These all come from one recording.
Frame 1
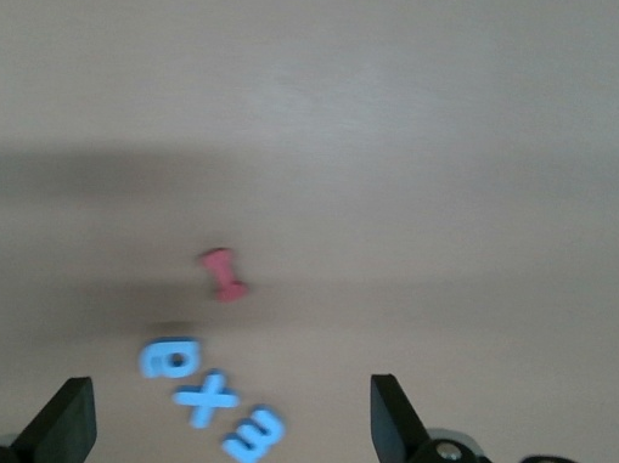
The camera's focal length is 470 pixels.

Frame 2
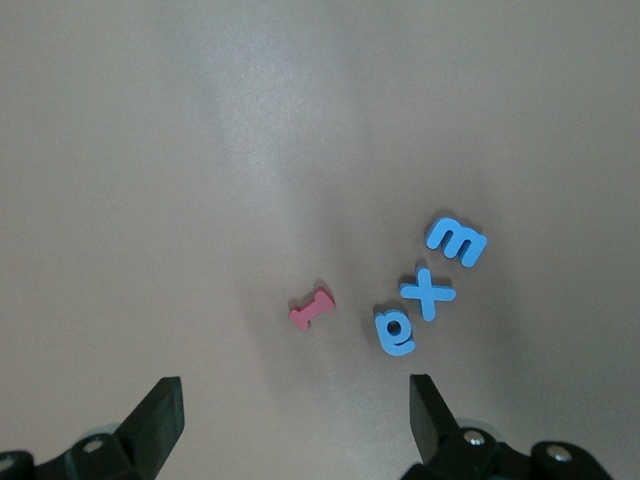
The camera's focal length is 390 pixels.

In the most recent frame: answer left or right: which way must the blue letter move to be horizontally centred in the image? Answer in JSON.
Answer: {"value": "left"}
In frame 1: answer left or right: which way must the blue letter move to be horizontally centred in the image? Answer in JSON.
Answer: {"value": "right"}
